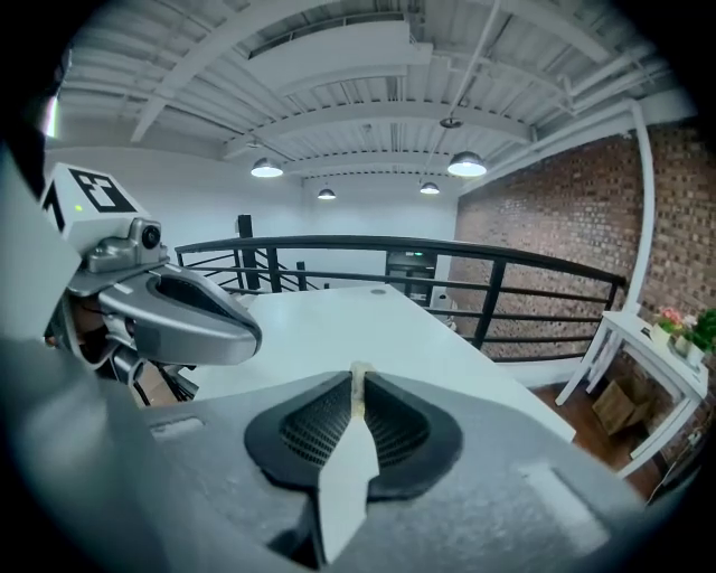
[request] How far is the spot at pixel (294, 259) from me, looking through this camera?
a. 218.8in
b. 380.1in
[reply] a. 218.8in
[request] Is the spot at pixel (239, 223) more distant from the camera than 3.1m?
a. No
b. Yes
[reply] a. No
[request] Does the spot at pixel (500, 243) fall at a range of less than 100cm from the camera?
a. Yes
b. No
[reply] b. No
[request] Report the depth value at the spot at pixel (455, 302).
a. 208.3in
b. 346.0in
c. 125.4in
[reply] a. 208.3in
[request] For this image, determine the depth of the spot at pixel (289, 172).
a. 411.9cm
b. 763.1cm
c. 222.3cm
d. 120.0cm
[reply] a. 411.9cm
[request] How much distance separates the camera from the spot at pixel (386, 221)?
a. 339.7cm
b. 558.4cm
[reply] b. 558.4cm
